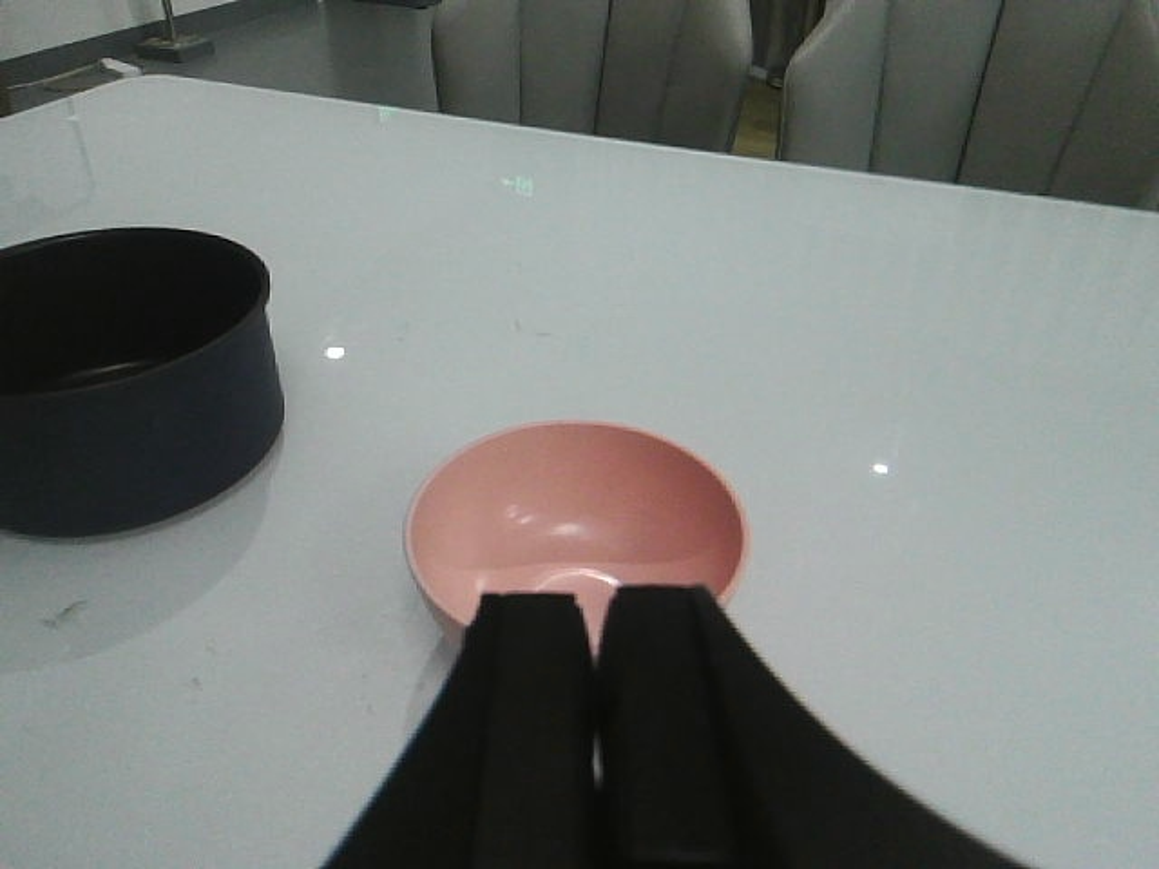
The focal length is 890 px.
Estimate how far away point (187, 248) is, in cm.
50.2
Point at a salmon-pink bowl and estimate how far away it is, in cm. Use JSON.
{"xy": [578, 515], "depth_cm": 40.8}
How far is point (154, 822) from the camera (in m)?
0.31
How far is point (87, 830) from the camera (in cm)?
30.9
